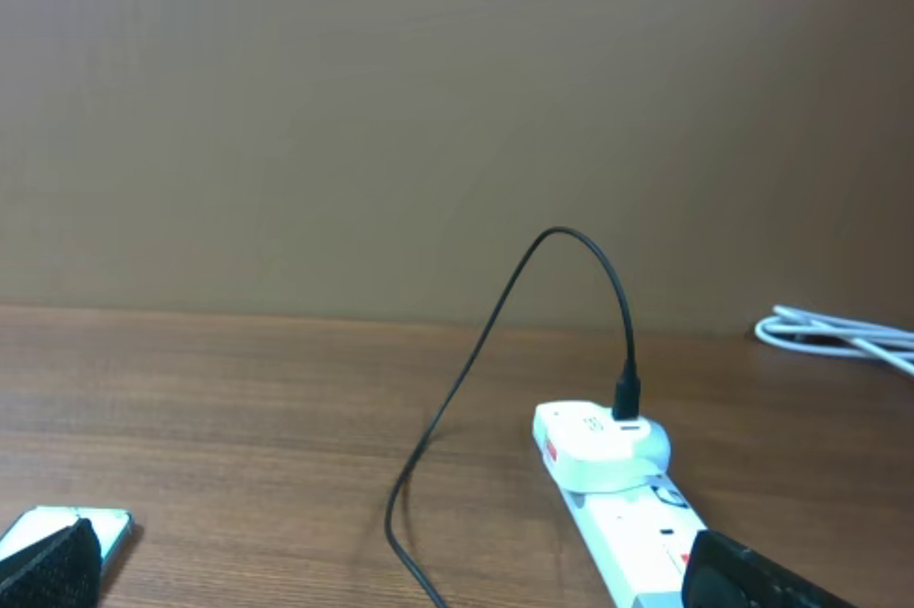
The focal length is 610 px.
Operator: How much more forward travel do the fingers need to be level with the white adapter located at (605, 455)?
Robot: Roughly 21.7 centimeters ahead of the tips.
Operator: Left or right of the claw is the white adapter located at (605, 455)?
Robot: The white adapter located at (605, 455)? right.
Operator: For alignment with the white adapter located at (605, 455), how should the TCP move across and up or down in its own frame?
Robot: Move 12.1 centimeters to the right and 13.7 centimeters down.
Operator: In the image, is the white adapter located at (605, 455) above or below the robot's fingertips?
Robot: In the image, the white adapter located at (605, 455) is above the robot's fingertips.
